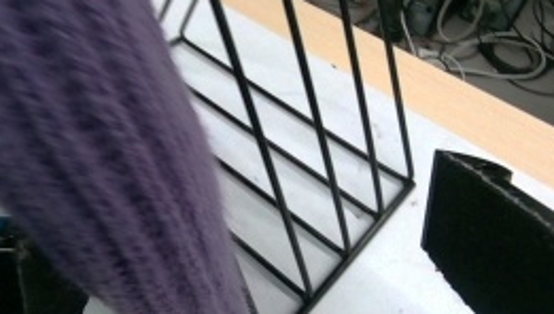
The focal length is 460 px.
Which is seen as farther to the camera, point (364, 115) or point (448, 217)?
point (364, 115)

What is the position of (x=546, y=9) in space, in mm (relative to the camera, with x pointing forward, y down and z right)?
(1676, -496, 897)

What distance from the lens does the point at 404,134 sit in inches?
9.81

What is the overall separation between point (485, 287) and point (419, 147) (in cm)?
20.4

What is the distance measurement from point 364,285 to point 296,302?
0.117 feet

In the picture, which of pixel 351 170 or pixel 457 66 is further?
pixel 457 66

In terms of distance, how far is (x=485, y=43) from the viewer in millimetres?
1491

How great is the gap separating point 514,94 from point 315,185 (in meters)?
1.290

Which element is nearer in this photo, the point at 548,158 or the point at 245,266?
the point at 245,266

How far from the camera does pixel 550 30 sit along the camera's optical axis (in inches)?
62.48

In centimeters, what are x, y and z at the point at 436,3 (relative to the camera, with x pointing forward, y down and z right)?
(139.1, -44.1, 44.9)

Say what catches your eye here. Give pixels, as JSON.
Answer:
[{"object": "black wire rack", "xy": [300, 164]}]

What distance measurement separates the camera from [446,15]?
150.8 centimetres

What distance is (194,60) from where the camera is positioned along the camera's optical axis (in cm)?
32.3

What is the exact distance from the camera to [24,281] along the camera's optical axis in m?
0.069

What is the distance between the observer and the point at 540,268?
82mm

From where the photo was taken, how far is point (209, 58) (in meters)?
0.325
